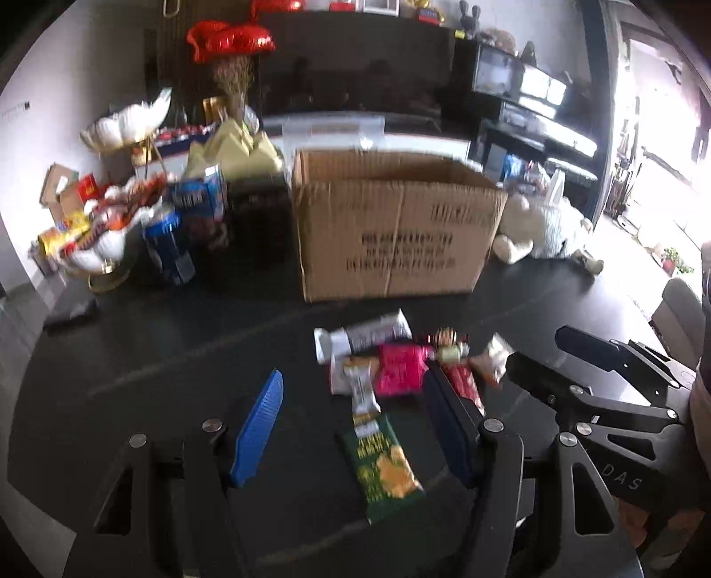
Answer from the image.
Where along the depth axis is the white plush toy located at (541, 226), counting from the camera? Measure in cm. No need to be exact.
39 cm
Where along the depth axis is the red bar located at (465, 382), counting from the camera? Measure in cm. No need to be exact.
25 cm
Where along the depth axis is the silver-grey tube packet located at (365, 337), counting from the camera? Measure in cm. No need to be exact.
29 cm
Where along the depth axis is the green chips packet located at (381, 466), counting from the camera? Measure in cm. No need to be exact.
20 cm
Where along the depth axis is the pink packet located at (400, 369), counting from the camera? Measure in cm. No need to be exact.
24 cm
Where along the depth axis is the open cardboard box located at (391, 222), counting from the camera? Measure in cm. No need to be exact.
26 cm
